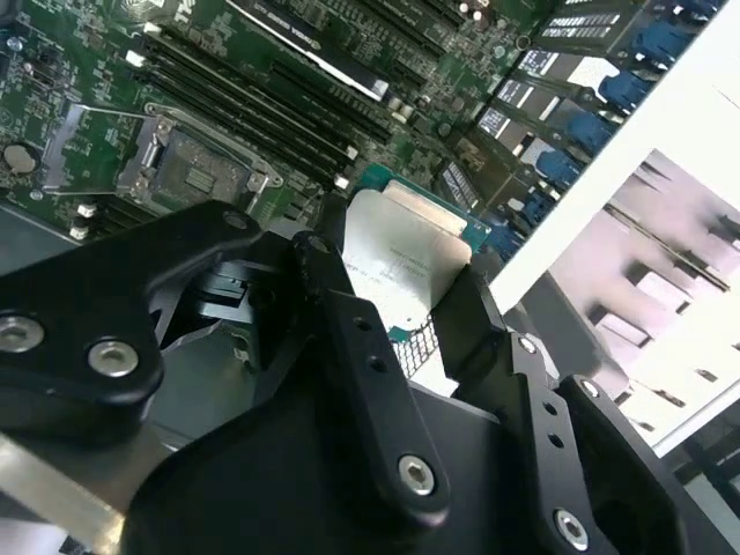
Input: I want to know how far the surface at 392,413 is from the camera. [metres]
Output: Roughly 0.069 m.
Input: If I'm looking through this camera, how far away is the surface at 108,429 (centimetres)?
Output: Around 5.8 cm.
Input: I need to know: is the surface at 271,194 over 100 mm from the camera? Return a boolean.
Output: true
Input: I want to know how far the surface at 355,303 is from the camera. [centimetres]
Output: I'd say 9.1 cm.
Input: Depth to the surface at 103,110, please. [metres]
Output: About 0.303 m.
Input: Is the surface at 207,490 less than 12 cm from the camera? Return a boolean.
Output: true
